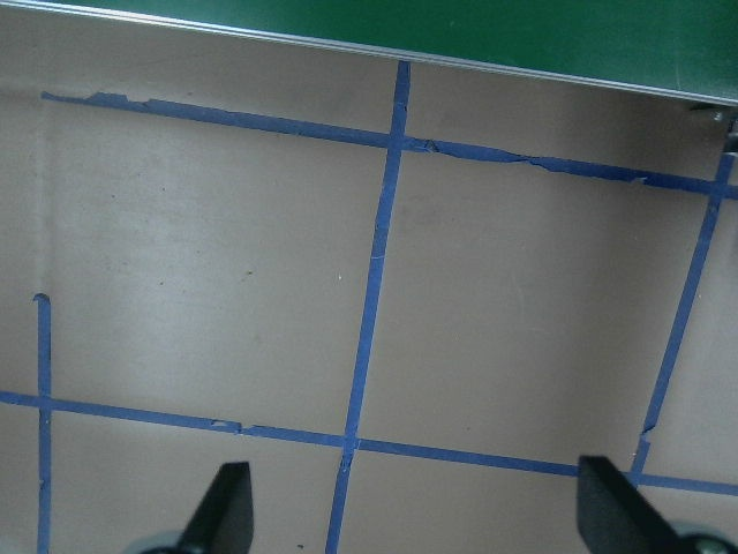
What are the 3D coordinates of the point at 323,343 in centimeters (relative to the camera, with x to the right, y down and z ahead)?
(-4.1, 5.4, 41.5)

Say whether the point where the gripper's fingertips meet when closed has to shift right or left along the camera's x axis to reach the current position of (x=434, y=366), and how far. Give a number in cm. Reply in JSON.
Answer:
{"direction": "right", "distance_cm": 3.5}

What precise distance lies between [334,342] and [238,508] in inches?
11.20

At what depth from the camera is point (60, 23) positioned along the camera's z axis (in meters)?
0.361

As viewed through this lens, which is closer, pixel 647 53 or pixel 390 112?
pixel 647 53

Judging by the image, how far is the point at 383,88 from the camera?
0.371 meters

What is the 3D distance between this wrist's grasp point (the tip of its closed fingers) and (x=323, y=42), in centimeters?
23.5

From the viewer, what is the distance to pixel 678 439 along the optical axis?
0.435m

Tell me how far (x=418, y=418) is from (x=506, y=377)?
78 millimetres

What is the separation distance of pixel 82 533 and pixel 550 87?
0.521m

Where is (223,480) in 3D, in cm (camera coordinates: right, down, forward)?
(-3.8, 5.2, 13.3)

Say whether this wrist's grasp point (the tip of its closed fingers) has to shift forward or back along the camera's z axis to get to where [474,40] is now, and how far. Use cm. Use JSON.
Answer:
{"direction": "forward", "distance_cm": 13.8}

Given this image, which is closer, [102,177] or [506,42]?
[506,42]

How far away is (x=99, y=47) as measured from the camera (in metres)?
0.364

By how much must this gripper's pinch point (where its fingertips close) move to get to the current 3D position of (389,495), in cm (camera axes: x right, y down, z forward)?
(0.0, 12.6, 28.6)

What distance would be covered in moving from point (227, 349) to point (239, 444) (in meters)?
0.083

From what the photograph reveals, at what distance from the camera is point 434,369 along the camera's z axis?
0.420 meters

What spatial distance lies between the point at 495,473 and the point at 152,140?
1.221 feet

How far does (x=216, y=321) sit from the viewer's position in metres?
0.411

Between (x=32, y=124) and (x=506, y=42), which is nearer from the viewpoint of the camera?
(x=506, y=42)

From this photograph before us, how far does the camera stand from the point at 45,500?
447mm

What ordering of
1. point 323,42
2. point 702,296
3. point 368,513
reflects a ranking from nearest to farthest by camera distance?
1. point 323,42
2. point 702,296
3. point 368,513

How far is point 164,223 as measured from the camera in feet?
1.290

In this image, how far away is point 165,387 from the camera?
0.423 metres

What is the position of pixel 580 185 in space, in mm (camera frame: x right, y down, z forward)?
(149, -64, 387)

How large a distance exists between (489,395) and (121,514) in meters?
0.325

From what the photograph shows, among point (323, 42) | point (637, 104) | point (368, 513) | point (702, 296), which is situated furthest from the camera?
point (368, 513)
